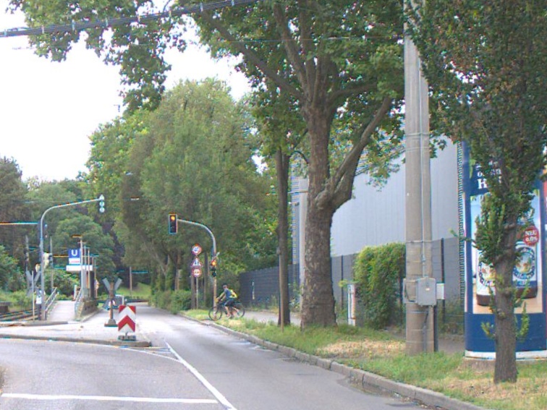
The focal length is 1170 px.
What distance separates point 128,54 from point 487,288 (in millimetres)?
11525

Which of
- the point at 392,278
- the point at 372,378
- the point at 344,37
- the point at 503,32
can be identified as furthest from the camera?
the point at 392,278

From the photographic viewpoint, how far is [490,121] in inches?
645

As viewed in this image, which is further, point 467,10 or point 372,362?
point 372,362

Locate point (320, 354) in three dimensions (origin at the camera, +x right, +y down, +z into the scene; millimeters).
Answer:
(1074, 3321, 27295)

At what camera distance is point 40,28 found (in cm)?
2538

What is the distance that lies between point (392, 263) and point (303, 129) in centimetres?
575

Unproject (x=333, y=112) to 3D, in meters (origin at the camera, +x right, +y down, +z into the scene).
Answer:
(1.65, -2.46, 33.34)

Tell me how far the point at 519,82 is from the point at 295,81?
1796cm

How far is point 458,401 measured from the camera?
15.9 m

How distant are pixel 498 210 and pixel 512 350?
11.3ft

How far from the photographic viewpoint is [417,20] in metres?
16.4

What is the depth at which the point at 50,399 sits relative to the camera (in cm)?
1563

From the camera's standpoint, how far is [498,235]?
1622 centimetres

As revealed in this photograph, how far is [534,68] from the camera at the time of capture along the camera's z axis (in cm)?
1575

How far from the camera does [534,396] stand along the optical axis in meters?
15.0

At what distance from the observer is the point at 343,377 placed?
72.8ft

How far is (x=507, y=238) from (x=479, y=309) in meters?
3.30

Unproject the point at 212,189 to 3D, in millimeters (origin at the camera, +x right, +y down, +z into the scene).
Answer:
(-4164, -972, 79561)

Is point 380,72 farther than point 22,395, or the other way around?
point 380,72

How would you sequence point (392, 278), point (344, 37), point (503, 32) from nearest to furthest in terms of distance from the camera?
point (503, 32)
point (344, 37)
point (392, 278)

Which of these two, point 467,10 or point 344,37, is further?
point 344,37

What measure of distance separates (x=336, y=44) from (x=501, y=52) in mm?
12091
